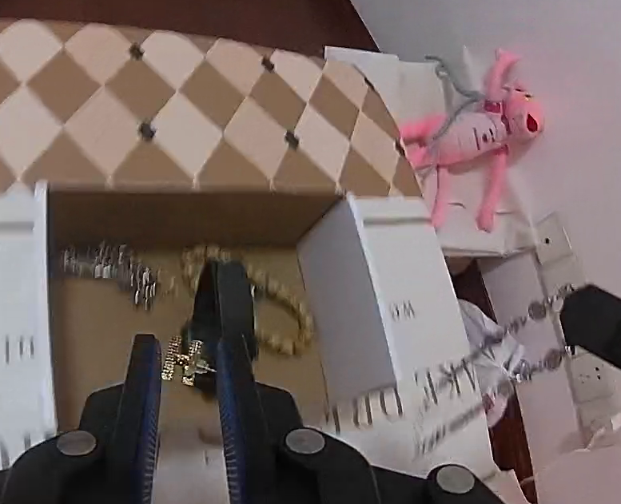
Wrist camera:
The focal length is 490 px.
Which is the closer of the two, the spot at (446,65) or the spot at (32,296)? spot at (32,296)
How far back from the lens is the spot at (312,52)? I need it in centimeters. 122.4
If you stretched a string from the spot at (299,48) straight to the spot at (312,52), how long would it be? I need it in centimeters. 3.7
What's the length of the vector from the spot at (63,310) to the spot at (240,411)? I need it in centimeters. 20.2
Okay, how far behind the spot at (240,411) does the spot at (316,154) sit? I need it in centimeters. 31.0
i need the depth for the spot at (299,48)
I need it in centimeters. 121.1
